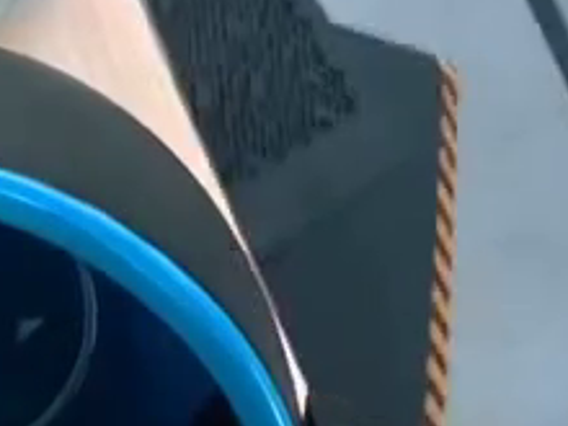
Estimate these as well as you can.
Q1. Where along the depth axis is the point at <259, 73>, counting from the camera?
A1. Approx. 75.7 centimetres.

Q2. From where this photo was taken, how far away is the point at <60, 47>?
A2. Approx. 23.9 centimetres.

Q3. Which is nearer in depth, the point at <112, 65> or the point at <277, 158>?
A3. The point at <112, 65>.

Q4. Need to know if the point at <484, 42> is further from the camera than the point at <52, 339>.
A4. Yes.

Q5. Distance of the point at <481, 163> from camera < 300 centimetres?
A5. Yes.

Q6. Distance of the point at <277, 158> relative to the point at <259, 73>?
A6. Approx. 7.8 centimetres.

